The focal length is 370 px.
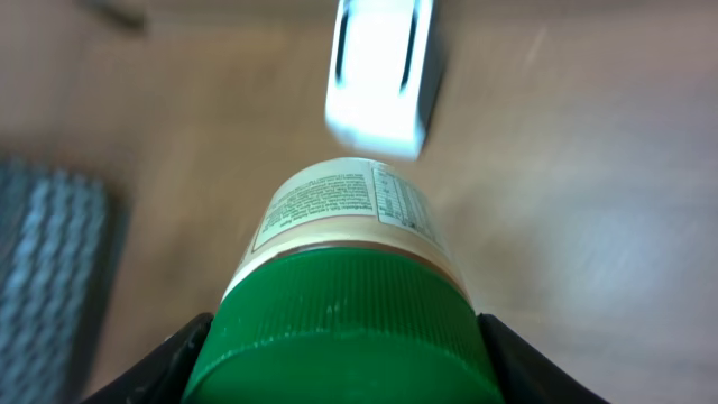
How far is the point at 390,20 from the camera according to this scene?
302 mm

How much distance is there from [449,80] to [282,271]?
333 millimetres

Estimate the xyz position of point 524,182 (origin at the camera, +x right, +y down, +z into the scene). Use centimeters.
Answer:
(14.6, -1.6, 31.3)

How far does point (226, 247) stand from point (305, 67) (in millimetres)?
241

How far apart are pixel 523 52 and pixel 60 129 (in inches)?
31.51

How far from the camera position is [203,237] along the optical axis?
0.465 metres

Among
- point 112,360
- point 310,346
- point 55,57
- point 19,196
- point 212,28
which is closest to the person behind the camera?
point 310,346

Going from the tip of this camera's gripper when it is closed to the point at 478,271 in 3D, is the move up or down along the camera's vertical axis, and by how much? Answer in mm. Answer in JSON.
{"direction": "down", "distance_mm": 26}

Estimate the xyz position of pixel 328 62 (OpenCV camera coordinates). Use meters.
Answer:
(-0.033, -0.165, 0.433)

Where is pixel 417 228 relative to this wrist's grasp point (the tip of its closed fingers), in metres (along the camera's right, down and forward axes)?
(0.016, -0.028, 0.000)

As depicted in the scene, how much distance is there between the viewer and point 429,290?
2.99 inches

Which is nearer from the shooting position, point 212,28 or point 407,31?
point 407,31

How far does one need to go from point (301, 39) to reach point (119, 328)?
0.462m

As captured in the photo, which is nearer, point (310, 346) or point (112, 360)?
point (310, 346)

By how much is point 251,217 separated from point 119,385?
38.6 centimetres

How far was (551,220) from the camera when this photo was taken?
298 mm

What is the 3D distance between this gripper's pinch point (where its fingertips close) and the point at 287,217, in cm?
3.5

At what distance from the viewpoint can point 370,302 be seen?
68 mm

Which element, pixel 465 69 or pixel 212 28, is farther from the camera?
pixel 212 28

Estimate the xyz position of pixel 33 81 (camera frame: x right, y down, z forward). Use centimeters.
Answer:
(-69.8, -25.8, 78.0)

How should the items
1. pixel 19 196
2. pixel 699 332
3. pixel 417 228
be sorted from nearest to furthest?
1. pixel 417 228
2. pixel 699 332
3. pixel 19 196

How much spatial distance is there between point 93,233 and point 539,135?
552mm

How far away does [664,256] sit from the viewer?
0.262 metres

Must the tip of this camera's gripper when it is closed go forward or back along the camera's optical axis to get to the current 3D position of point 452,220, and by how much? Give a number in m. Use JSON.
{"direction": "forward", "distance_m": 0.238}

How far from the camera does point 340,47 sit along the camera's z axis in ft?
1.072

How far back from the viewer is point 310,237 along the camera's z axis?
0.280 ft

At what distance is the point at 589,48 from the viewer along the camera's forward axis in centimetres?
31.1
